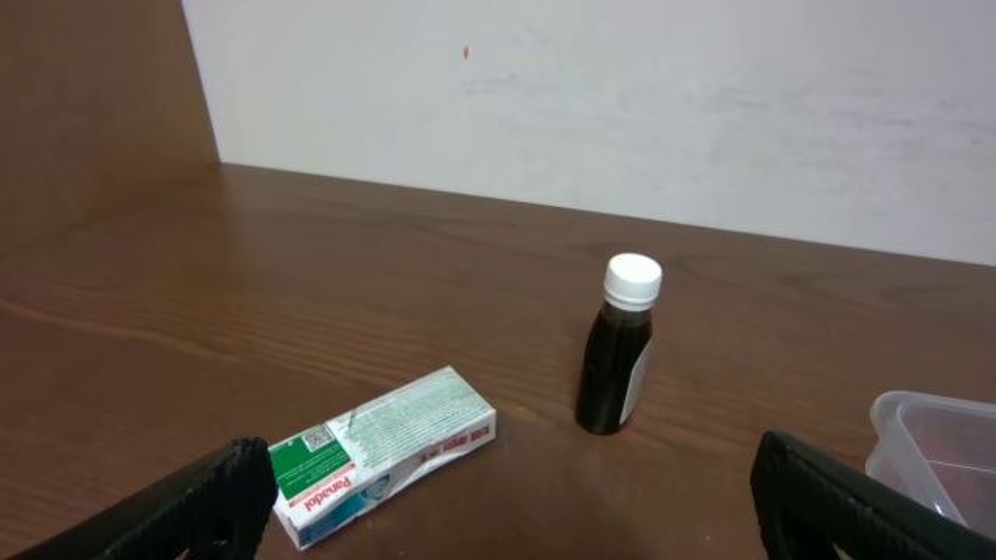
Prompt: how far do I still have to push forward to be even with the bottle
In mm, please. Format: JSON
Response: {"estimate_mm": 170}

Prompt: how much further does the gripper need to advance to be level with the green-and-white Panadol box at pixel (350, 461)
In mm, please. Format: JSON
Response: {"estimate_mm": 118}

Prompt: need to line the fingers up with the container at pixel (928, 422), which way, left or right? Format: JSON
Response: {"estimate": "right"}

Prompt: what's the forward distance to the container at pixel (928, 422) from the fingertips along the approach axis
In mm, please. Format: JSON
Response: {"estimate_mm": 96}

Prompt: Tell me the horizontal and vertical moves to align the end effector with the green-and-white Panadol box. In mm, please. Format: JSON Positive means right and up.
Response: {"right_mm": -76, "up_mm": -122}

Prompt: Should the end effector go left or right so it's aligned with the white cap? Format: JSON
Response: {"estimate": "right"}

